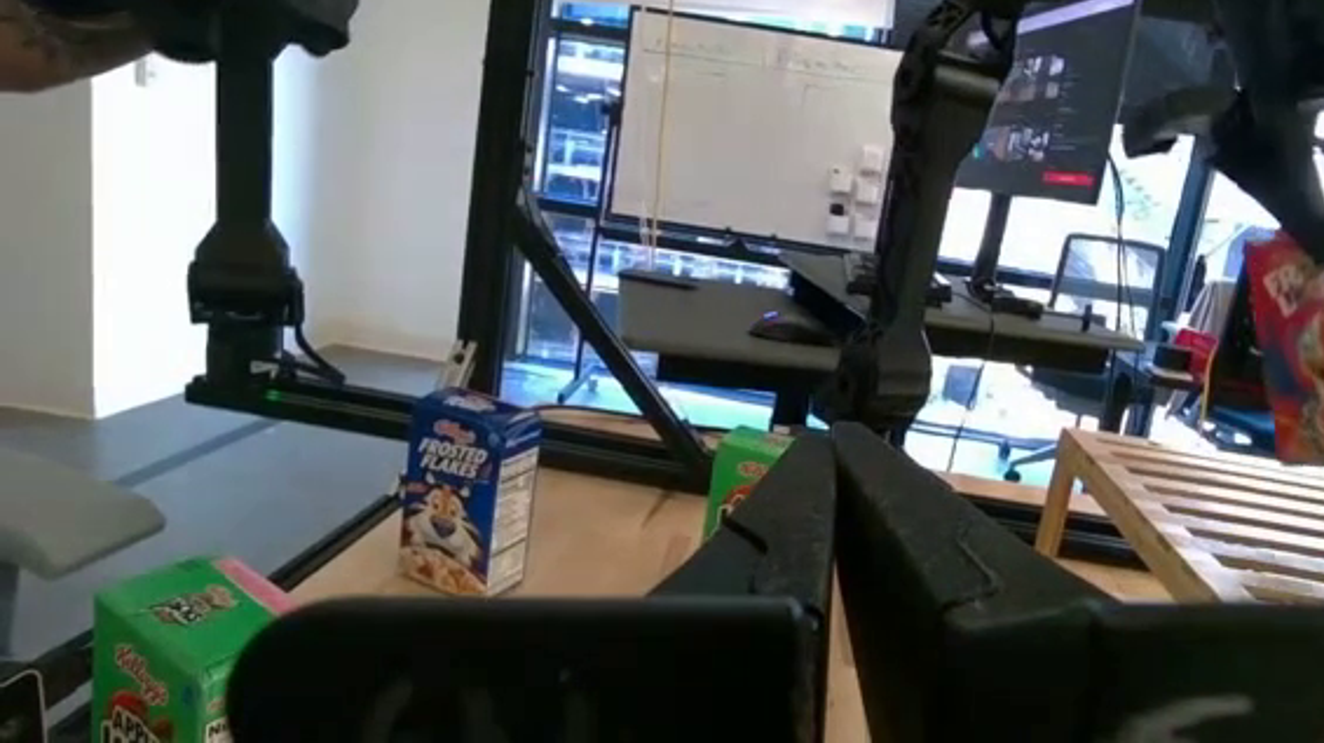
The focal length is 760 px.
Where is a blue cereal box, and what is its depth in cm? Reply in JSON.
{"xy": [476, 437], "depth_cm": 47.5}
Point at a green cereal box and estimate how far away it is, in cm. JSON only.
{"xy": [753, 448], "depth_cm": 50.9}
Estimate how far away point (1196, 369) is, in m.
2.490
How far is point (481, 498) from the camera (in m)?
0.477
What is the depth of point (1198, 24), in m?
3.300
